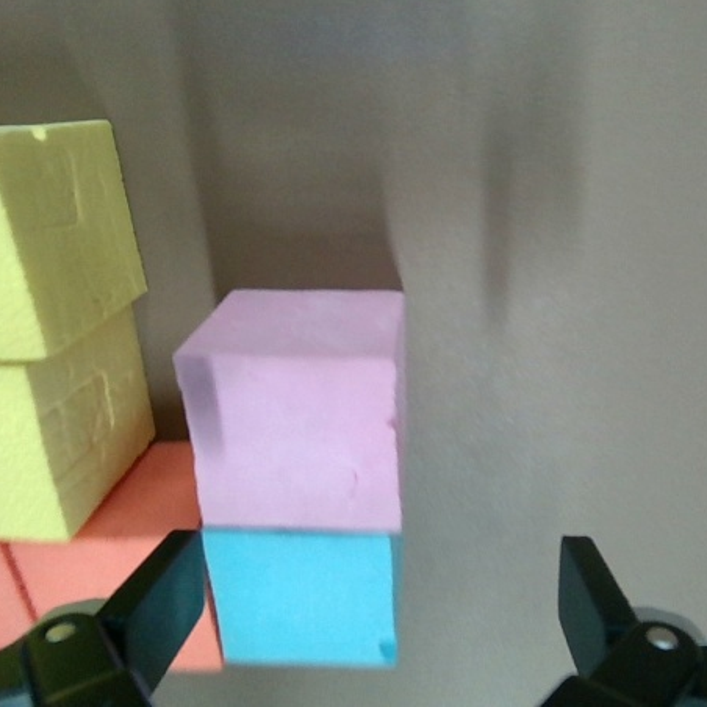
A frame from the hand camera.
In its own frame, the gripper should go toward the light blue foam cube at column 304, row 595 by 2.7 centimeters to the left and 2.2 centimeters down.
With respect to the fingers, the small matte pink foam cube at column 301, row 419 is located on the left.
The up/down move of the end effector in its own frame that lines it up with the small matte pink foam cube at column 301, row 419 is 3.9 centimeters up.
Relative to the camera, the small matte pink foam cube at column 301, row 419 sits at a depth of 16.7 centimeters.
